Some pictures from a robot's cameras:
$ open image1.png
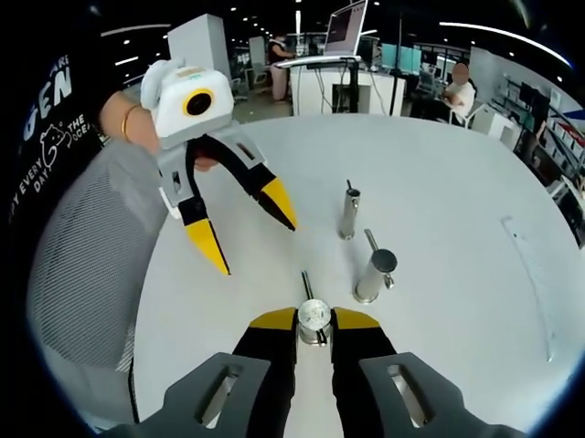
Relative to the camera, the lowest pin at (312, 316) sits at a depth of 103 mm.
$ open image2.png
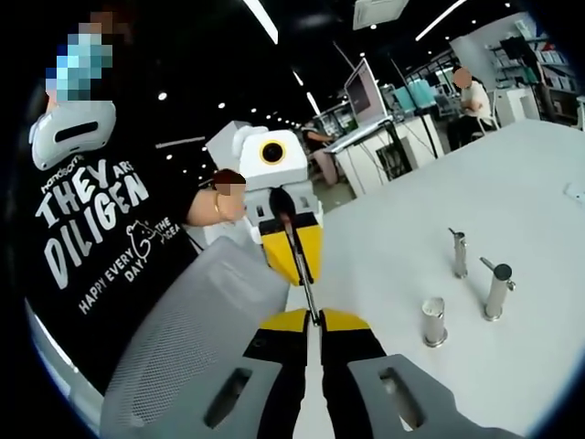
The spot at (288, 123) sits 4766 mm from the camera.
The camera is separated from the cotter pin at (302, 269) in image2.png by 132 mm.
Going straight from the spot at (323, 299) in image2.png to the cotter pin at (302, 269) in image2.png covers 182 mm.
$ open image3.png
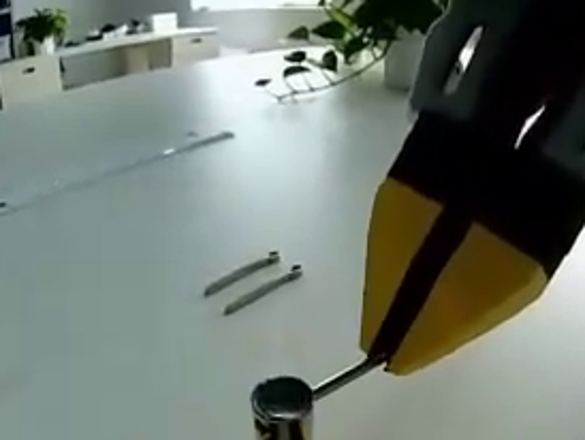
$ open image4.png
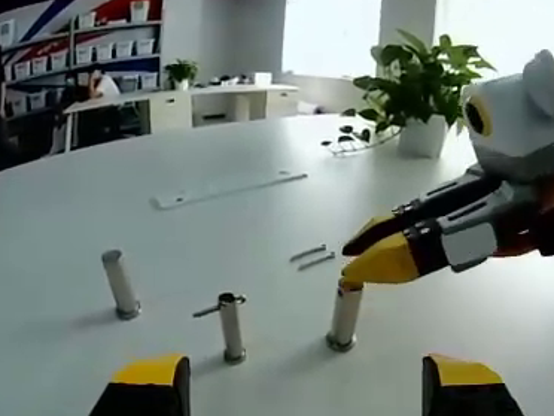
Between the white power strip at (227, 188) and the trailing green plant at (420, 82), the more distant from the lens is the trailing green plant.
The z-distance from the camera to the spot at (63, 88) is 3846 mm.
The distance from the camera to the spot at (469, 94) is 166 mm.
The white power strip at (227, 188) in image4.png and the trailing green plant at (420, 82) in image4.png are 574 mm apart.
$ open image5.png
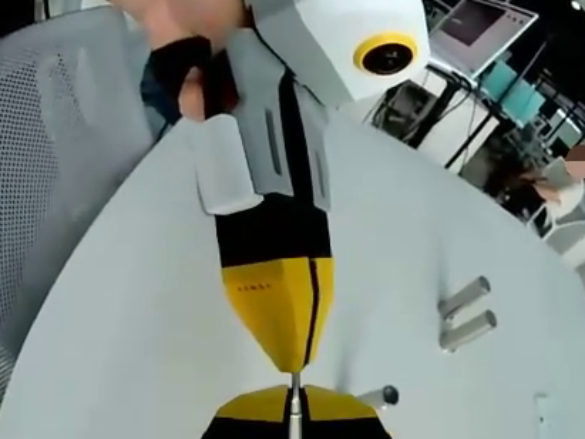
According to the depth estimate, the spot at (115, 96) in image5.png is 243 mm from the camera.
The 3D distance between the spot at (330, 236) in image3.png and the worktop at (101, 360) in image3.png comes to 160 mm.
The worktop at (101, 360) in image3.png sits 184 mm from the camera.
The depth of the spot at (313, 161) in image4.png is 712 mm.
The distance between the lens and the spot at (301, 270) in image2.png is 132 mm.
